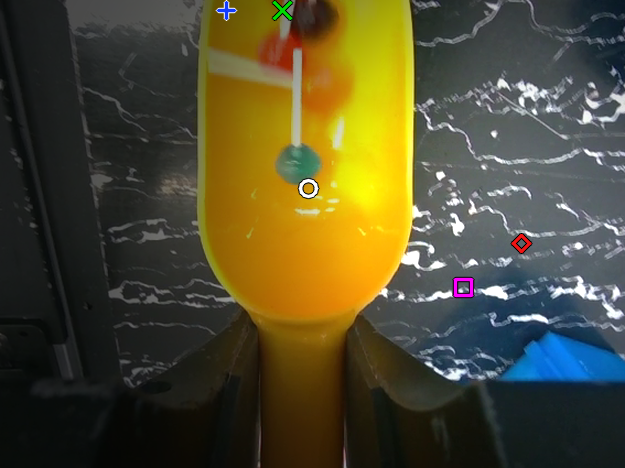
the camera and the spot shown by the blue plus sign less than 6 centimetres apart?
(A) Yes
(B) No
(B) No

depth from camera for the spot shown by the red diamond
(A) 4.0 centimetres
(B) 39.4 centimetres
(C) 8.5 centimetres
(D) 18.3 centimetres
(B) 39.4 centimetres

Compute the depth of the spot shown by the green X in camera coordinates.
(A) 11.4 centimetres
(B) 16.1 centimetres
(A) 11.4 centimetres

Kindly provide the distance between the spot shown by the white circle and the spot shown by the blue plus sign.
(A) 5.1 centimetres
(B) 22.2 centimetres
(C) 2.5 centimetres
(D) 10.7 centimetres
(A) 5.1 centimetres

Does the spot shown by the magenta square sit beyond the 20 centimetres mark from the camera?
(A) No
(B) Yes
(B) Yes

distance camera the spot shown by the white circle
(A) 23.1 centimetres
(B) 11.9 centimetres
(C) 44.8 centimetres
(B) 11.9 centimetres

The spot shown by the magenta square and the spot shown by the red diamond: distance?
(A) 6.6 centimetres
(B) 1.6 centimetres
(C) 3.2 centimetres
(A) 6.6 centimetres

